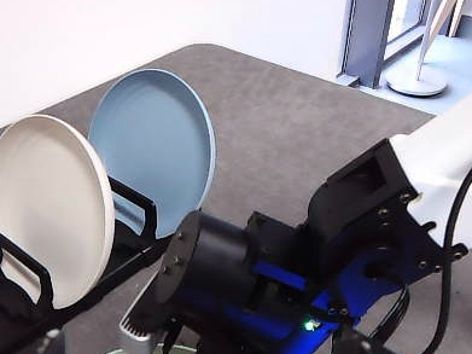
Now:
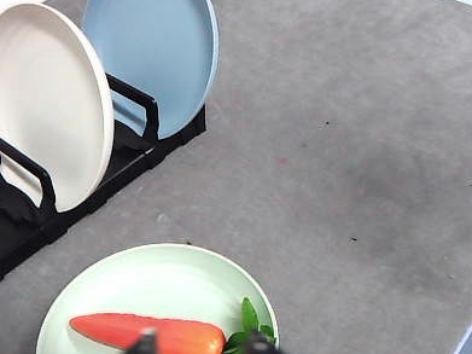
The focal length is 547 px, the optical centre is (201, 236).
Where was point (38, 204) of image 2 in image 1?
[35, 301]
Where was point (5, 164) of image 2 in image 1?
[6, 261]
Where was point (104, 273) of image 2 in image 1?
out of view
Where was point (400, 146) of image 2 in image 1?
hidden
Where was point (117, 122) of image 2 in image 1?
[118, 222]
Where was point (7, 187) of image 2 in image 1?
[7, 284]
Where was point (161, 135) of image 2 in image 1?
[158, 235]
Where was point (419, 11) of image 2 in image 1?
[401, 125]
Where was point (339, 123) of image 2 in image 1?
hidden
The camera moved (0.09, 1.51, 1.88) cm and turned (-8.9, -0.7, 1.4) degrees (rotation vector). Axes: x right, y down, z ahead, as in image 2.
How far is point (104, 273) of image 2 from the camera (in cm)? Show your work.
In image 1: out of view, so can't triangulate
Depth ≈ 50.8 cm
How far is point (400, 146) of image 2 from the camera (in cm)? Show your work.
In image 1: hidden, so can't triangulate
Depth ≈ 63.1 cm
